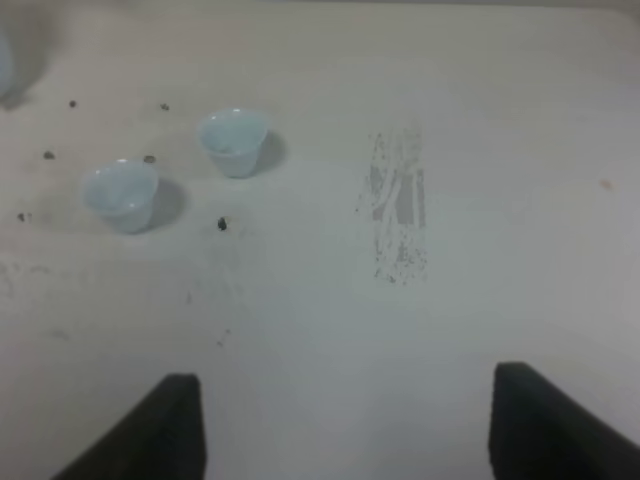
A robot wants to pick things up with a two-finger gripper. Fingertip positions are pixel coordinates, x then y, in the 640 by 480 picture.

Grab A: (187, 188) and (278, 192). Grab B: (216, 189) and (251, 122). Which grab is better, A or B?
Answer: B

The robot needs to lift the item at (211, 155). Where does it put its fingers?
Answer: [[192, 146], [277, 161]]

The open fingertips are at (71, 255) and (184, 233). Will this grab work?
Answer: No

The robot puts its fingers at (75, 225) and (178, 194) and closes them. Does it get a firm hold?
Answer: Yes

